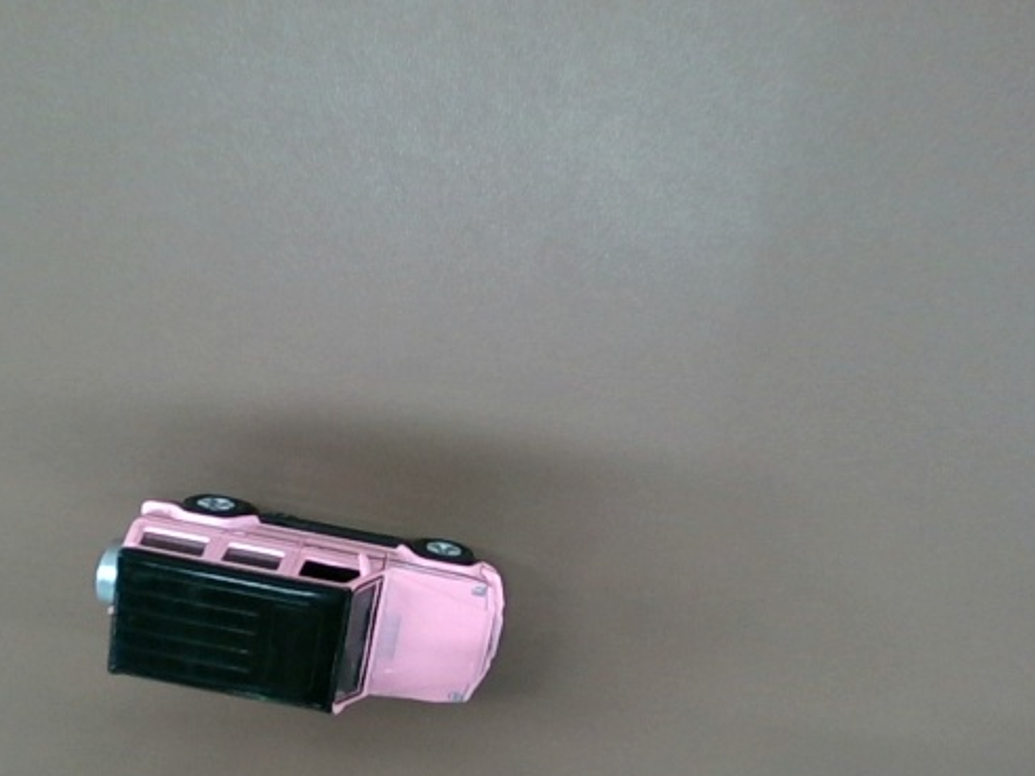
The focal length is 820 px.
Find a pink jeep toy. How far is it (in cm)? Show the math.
Location: (238, 602)
Edges: (97, 570), (494, 644)
Size in pixels = sqrt((494 - 97)^2 + (644 - 570)^2) = 404 px
Actual size ≈ 13.0 cm
Depth = focal length * actual size / size in pixels = 820 * 13.0 / 404 = 26.4 cm
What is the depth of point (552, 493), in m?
0.284
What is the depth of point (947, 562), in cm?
28.7
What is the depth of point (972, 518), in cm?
28.3
